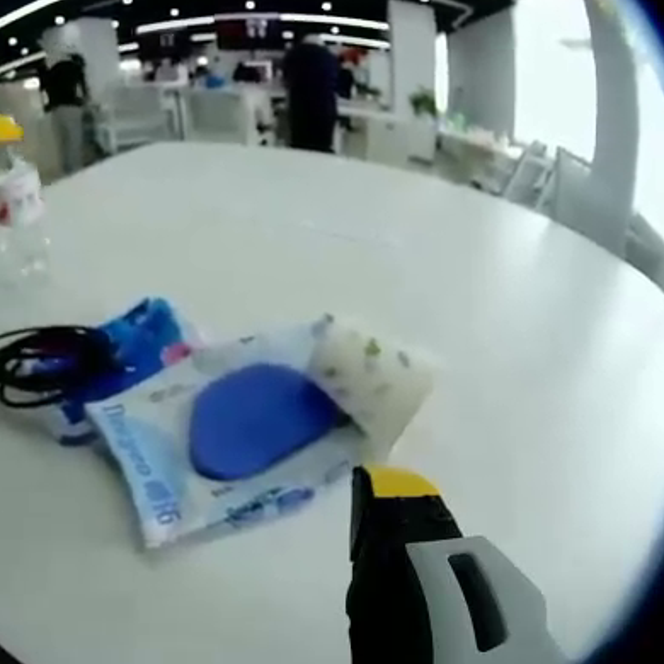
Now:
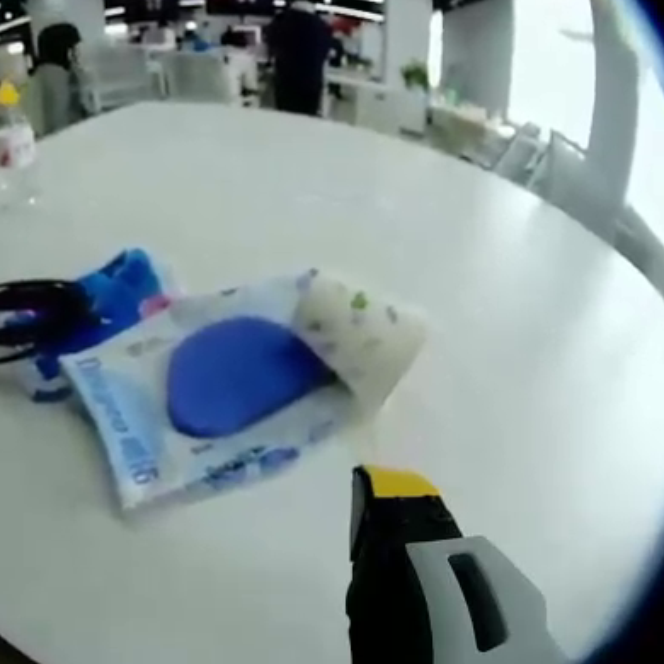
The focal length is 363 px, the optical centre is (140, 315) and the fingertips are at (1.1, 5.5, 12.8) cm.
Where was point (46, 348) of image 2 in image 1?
[72, 394]
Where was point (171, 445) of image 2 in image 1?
[192, 487]
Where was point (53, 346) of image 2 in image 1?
[79, 393]
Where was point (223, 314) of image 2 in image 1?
[243, 361]
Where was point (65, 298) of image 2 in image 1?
[89, 346]
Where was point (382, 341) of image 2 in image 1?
[393, 385]
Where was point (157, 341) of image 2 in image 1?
[179, 388]
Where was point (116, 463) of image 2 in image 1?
[140, 505]
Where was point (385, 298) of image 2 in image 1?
[396, 343]
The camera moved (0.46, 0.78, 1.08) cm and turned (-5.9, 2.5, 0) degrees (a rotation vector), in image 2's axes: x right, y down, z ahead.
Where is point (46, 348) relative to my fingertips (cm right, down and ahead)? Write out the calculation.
In image 1: (72, 394)
Lens distortion: small
With the camera's turn undone = (72, 394) rotated by (5.9, -2.5, 0) degrees = (57, 356)
Disparity in x = 57 − 46 = 11 px
Pixels from centre = 57 − 140 = -83 px
Depth = (focal length × move right − pixels from centre × move ahead) / disparity = (363 × 0.46 − (-83) × 1.08) / 11 = (166.98 − (-89.64)) / 11 = 256.62 / 11 = 23.3 cm
Right of the camera ≈ -6.2 cm
Down from the camera ≈ 2.2 cm
Offset = (right, down, depth) − fingertips = (-6.2, 2.2, 23.3) − (1.1, 5.5, 12.8) = (-7.3, -3.3, 10.5) cm
Between the fingers? no
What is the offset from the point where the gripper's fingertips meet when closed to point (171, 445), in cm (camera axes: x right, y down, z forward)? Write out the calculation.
In image 1: (192, 487)
Lens distortion: too large to triangulate
Estimated depth ≈ 19.0 cm
Right of the camera ≈ 1.7 cm
Down from the camera ≈ 7.1 cm
Offset = (right, down, depth) − fingertips = (1.7, 7.1, 19.0) − (1.1, 5.5, 12.8) = (0.6, 1.6, 6.2) cm
Between the fingers? no
